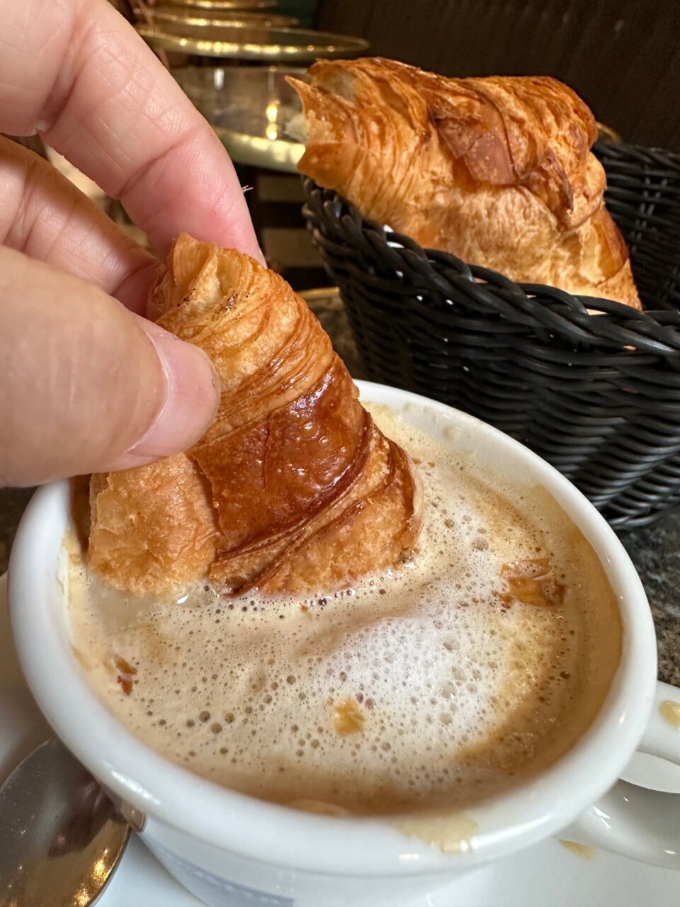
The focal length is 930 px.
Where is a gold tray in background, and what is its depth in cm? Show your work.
Pixel: (252, 42)
Opposite edges: (138, 31), (366, 49)
Span in the image = √((366 - 138)² + (49 - 31)²) = 229 px
Actual span ≈ 19.0 cm
Depth = focal length × actual span / span in the image = 930 × 19.0 / 229 = 77.2 cm
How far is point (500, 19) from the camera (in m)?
0.69
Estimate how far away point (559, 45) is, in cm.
61.1
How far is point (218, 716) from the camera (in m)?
0.18
